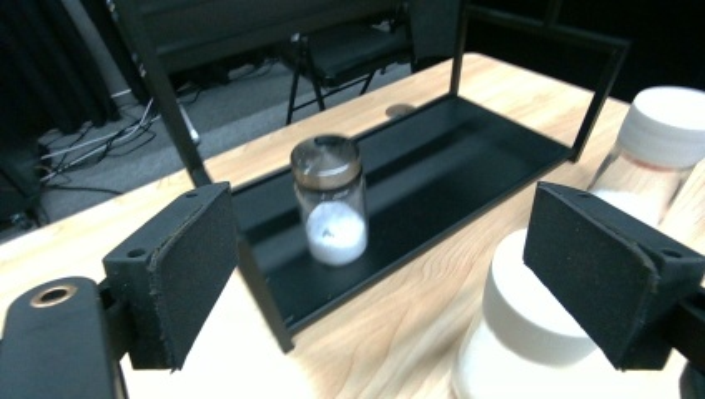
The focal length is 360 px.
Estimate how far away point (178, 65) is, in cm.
29.9
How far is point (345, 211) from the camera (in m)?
0.283
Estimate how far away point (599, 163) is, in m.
0.402
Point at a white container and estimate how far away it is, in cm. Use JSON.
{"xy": [521, 331], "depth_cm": 15.6}
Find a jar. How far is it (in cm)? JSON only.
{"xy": [330, 200], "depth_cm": 27.3}
